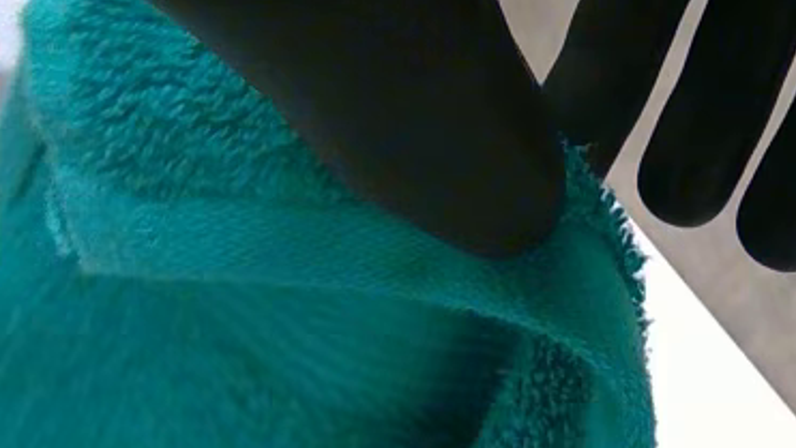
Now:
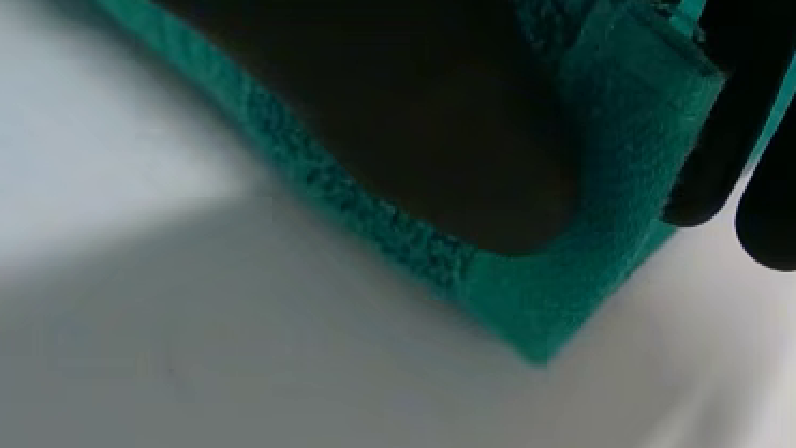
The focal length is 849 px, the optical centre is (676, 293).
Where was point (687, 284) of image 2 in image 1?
out of view
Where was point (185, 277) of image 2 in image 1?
out of view
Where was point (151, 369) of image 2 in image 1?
out of view
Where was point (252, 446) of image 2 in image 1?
out of view
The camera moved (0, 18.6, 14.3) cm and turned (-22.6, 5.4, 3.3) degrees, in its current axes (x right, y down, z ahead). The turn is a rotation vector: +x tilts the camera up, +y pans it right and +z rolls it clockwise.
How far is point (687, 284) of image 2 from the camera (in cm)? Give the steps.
Match in image 1: out of view, so can't triangulate
Depth by eye ≈ 22.4 cm
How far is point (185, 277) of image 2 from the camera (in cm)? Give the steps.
Match in image 1: out of view, so can't triangulate
Depth by eye ≈ 13.4 cm
